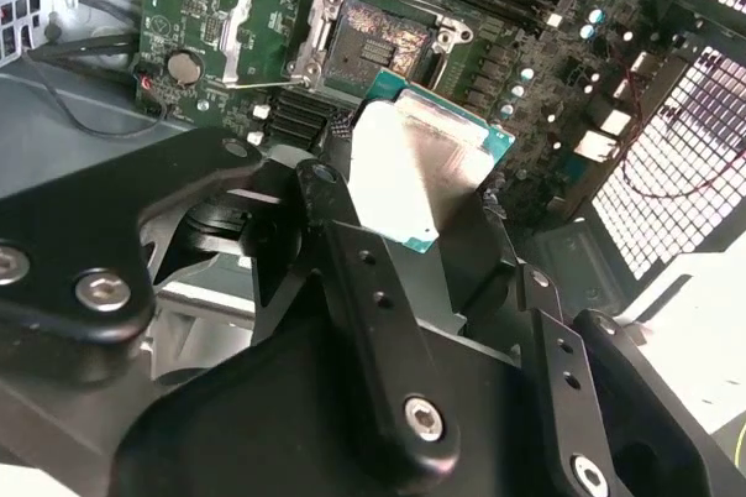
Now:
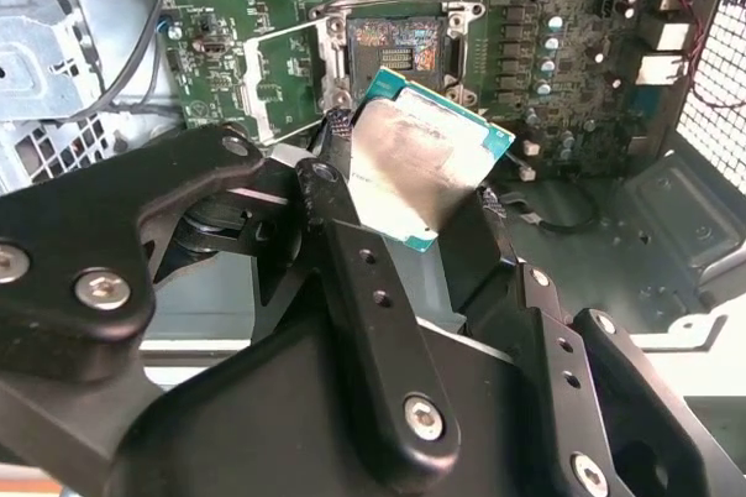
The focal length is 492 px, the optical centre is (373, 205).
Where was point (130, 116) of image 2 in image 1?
[76, 4]
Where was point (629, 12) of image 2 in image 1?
[588, 88]
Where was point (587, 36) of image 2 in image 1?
[547, 95]
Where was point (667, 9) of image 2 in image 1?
[617, 97]
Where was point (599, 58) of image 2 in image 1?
[551, 118]
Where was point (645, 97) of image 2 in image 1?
[574, 165]
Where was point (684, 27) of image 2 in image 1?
[626, 118]
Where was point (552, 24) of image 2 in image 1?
[524, 74]
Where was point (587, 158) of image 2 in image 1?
[508, 203]
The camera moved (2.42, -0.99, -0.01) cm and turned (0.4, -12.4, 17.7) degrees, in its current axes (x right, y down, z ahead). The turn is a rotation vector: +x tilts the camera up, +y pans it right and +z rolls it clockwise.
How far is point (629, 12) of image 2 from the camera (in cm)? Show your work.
Match in image 1: (588, 88)
Lens distortion: small
Without the rotation = (588, 88) rotated by (-0.4, 12.4, -17.7) degrees = (674, -7)
Parallax in x = 674 − 629 = 45 px
Pixels from centre = 674 − 373 = 301 px
Depth = (focal length × move right − pixels from centre × move ahead) ÷ parallax = (492 × 2.42 − 301 × (-0.01)) ÷ 45 = (1190.64 − (-3.01)) ÷ 45 = 1193.65 ÷ 45 = 26.5 cm
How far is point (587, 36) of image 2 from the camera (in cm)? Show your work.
Match in image 1: (547, 95)
Lens distortion: small
Without the rotation = (547, 95) rotated by (-0.4, 12.4, -17.7) degrees = (629, 18)
Parallax in x = 629 − 587 = 42 px
Pixels from centre = 629 − 373 = 256 px
Depth = (focal length × move right − pixels from centre × move ahead) ÷ parallax = (492 × 2.42 − 256 × (-0.01)) ÷ 42 = (1190.64 − (-2.56)) ÷ 42 = 1193.2 ÷ 42 = 28.4 cm
